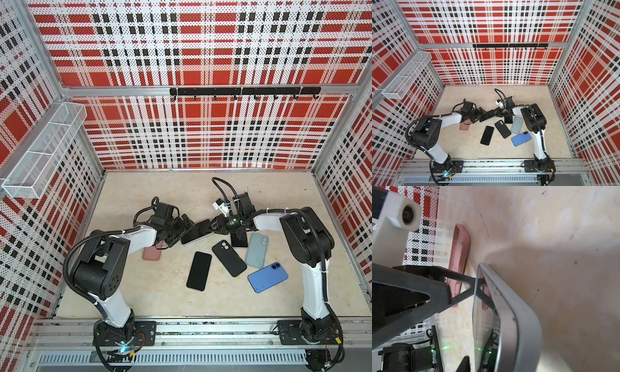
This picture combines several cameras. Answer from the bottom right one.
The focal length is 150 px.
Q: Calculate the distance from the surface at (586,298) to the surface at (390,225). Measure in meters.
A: 0.194 meters.
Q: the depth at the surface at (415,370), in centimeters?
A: 41.0 centimeters.
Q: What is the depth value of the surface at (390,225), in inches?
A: 6.3 inches.
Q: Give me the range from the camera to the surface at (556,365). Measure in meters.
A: 0.103 meters.
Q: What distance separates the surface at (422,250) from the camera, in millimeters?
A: 608 millimeters.
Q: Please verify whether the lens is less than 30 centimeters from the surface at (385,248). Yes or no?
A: Yes.
